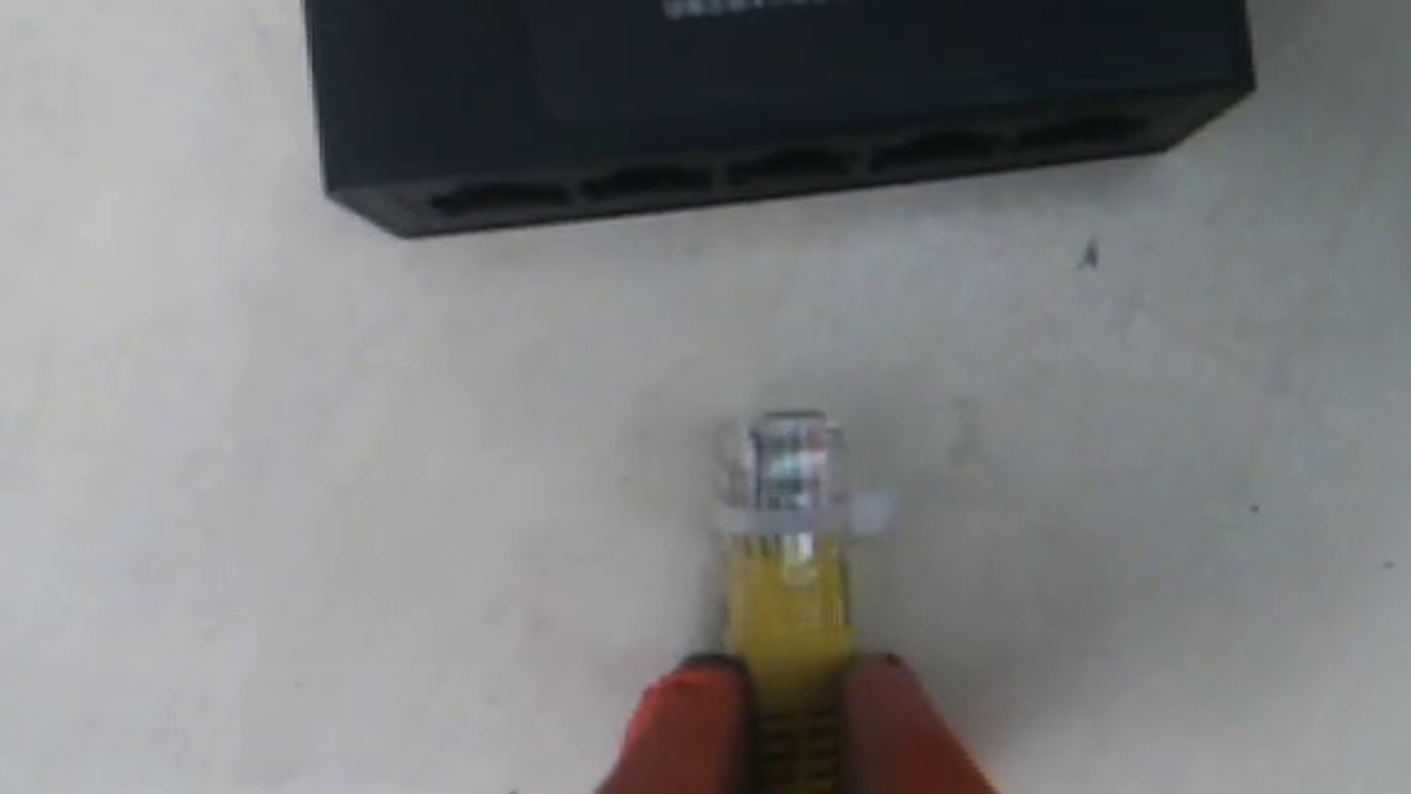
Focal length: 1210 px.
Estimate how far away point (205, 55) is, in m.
0.126
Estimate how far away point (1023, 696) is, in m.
0.127
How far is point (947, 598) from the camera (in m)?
0.127
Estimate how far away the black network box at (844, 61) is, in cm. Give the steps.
Real size ≈ 7.9 cm
Edges: (313, 61), (1249, 61)
Size in pixels = 1249 - 313 = 936 px
Depth = focal length · real size / size in pixels = 1210 · 7.9 / 936 = 10.2 cm
